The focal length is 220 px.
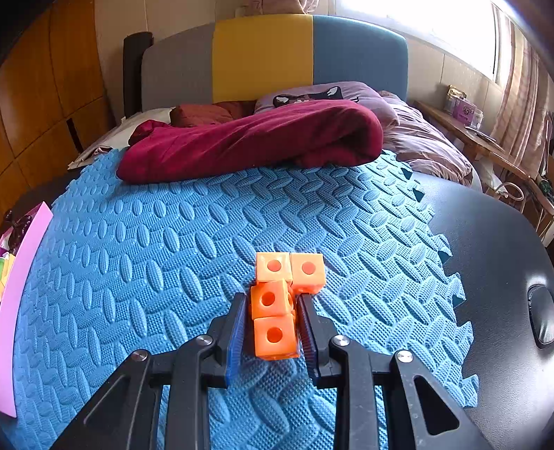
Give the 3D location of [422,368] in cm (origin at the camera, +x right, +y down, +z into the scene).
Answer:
(5.4, 5.0, 5.1)

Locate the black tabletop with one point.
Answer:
[498, 243]

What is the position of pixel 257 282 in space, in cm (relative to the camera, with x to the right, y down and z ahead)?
(-1.1, 3.1, 11.3)

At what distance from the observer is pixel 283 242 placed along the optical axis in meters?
0.158

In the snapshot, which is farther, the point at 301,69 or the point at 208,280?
the point at 301,69

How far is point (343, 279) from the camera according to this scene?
0.136 m

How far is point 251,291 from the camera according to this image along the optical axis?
110 mm

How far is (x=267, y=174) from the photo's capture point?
222 millimetres

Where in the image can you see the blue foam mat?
(172, 264)

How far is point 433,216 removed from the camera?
0.615ft

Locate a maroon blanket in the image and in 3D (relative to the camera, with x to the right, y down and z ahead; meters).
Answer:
(252, 141), at (-0.023, -0.083, 0.202)

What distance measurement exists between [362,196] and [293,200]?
0.071 metres

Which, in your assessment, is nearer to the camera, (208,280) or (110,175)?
(208,280)

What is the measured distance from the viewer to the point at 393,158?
26.7cm

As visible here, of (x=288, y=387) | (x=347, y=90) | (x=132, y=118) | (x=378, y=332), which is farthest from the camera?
(x=132, y=118)

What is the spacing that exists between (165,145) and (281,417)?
0.274 meters

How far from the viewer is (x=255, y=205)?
18.7 cm

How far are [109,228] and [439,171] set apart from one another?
1.620 feet

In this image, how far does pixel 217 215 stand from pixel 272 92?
0.693m

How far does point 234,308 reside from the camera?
0.098 m
